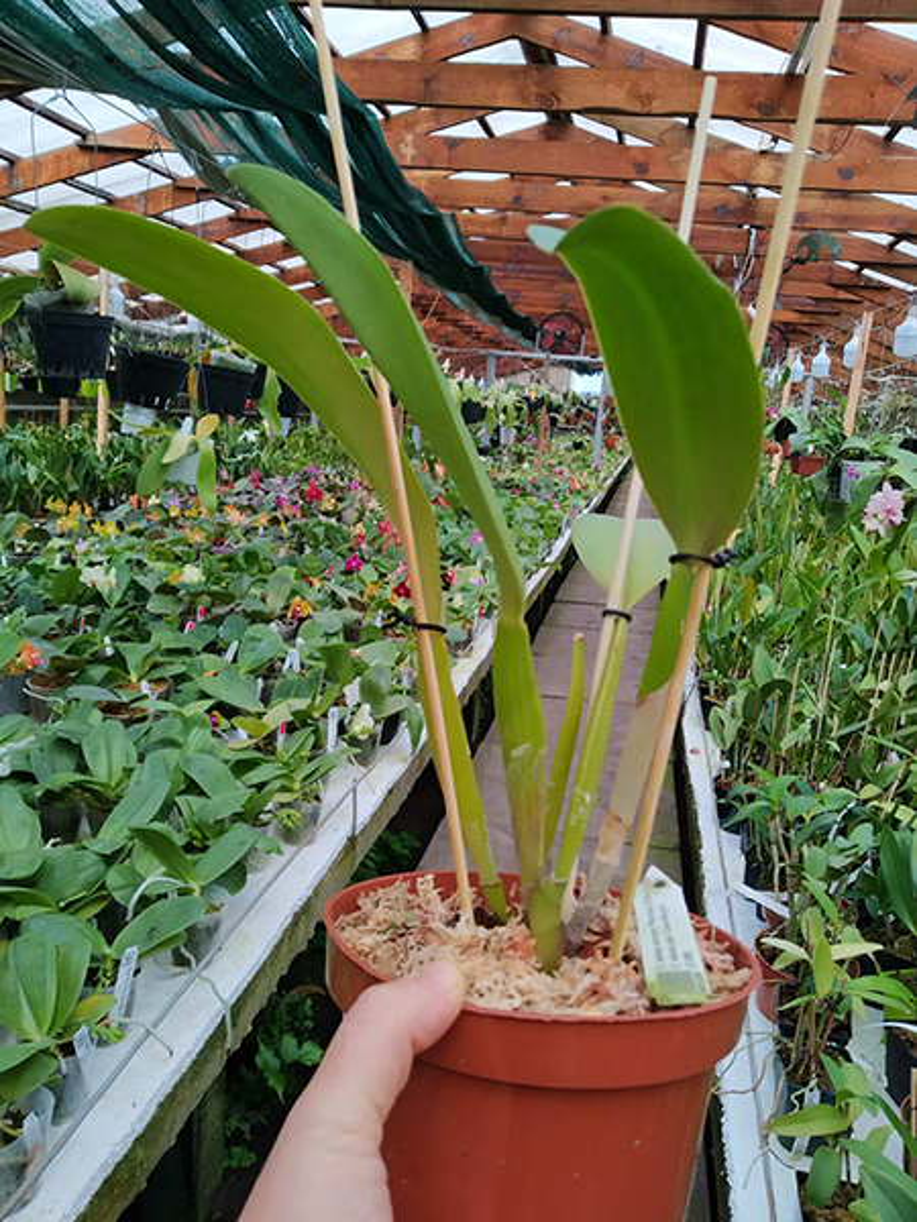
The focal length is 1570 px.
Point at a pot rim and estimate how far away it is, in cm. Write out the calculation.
Pixel: (530, 1013)
Opposite edges: (322, 915), (750, 996)
Size in pixels = sqrt((750 - 322)^2 + (996 - 915)^2) = 436 px
True size: about 15.5 cm
Distance = focal length * true size / size in pixels = 1570 * 15.5 / 436 = 55.8 cm
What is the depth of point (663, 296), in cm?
47.9
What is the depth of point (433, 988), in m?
0.553
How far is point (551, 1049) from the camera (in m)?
0.552
